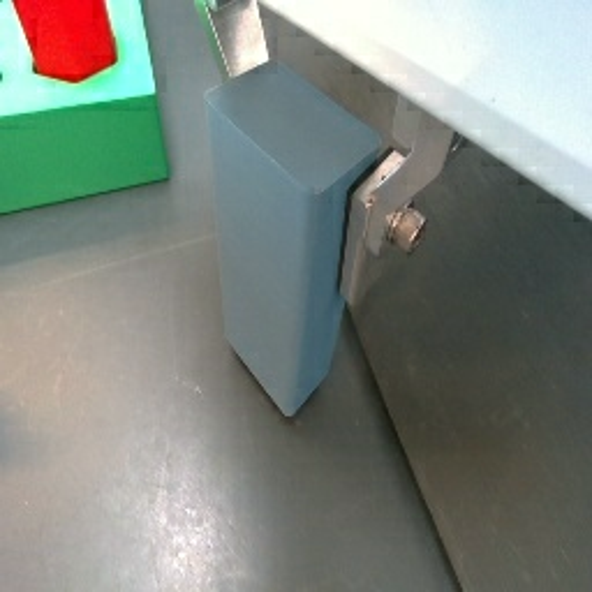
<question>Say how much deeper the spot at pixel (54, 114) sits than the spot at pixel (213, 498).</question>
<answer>Around 3.9 cm.</answer>
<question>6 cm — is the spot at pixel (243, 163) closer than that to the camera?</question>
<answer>No.</answer>
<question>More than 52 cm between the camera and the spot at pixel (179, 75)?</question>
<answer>No.</answer>
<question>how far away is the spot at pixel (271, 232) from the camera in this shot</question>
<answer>Around 11.9 cm.</answer>
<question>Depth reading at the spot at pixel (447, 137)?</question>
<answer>Around 9.0 cm.</answer>
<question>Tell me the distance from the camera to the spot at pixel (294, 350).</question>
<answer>Around 14.2 cm.</answer>
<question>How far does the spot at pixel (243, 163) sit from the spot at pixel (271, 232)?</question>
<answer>Around 1.9 cm.</answer>
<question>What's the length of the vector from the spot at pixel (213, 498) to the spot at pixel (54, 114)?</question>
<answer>Around 18.0 cm.</answer>
